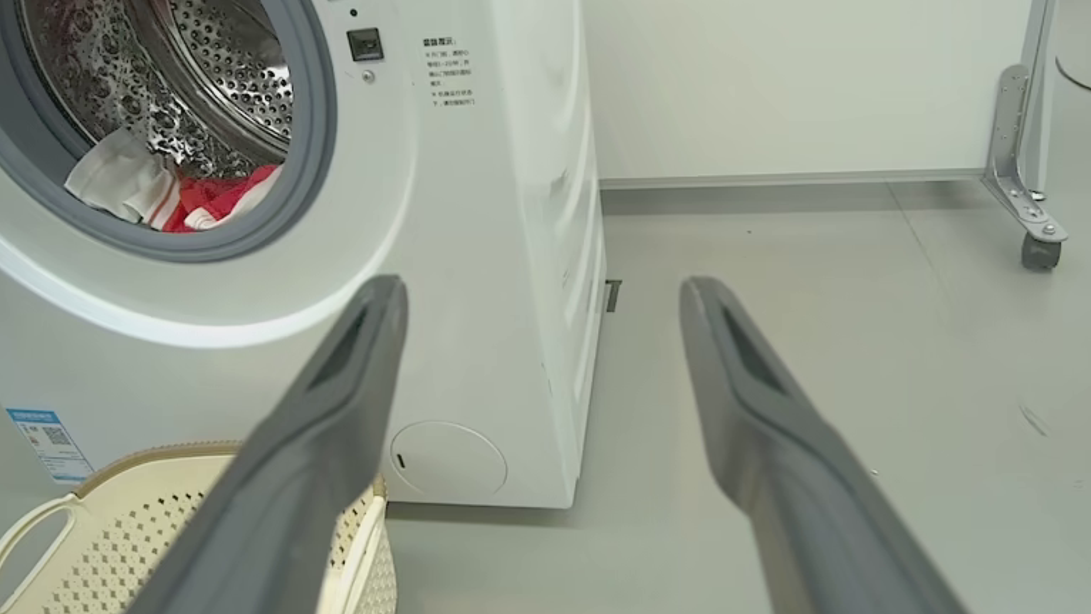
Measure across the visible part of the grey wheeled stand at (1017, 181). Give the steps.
Actual span ≈ 24.1 cm
Endpoints: (998, 92), (1038, 271)
Span in pixels = √((1038 − 998)² + (271 − 92)²) = 183 px
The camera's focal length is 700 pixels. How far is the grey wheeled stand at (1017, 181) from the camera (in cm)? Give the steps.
Distance = focal length × actual span ÷ span in pixels = 700 × 24.1 ÷ 183 = 92.2 cm
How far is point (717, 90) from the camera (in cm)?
98.9
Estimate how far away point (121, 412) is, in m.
0.640
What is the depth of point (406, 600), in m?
0.585
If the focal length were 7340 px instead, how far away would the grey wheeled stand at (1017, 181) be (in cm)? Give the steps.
Distance = focal length × actual span ÷ span in pixels = 7340 × 24.1 ÷ 183 = 966.6 cm
